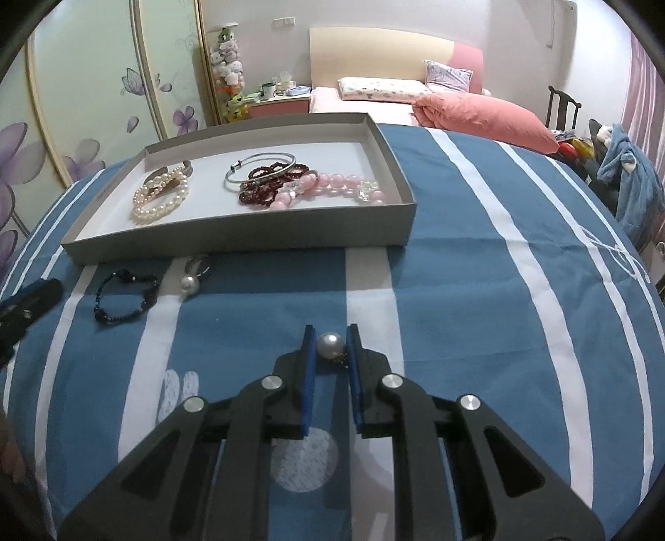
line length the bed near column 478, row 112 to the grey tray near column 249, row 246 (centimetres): 116.8
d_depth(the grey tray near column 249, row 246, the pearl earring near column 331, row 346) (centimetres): 4.5
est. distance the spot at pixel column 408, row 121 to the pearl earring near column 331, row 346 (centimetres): 139.7
